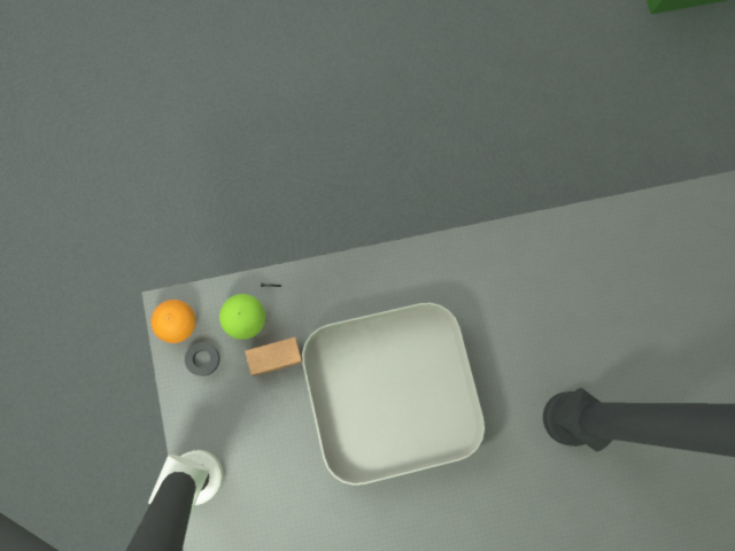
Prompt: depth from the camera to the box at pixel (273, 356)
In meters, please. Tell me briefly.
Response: Depth: 1.21 meters.

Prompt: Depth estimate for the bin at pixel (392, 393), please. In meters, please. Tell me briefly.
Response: Looks like 1.25 meters.

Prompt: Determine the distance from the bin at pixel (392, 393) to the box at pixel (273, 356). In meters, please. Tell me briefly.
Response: Straight line: 0.23 meters.

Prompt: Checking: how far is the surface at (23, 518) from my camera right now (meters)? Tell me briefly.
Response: Its depth is about 2.00 meters.

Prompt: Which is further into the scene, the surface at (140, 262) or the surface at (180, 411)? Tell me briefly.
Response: The surface at (140, 262) is further.

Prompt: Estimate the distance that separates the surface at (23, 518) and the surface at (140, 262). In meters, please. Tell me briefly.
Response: It comes to 0.84 meters.

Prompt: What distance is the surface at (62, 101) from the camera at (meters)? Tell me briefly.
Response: It's about 2.26 meters away.

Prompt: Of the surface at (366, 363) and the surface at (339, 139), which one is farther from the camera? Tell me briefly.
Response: The surface at (339, 139).

